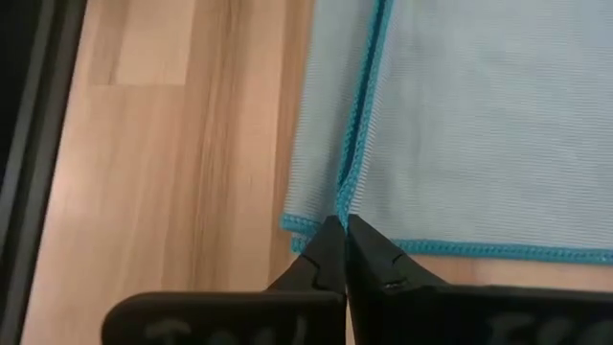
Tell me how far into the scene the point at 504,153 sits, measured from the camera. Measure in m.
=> 0.127
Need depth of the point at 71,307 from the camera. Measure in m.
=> 0.125
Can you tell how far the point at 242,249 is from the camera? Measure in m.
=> 0.125
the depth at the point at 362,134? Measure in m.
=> 0.128
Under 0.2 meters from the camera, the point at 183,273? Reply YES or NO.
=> YES
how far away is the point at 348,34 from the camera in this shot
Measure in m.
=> 0.141
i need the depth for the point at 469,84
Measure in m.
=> 0.133
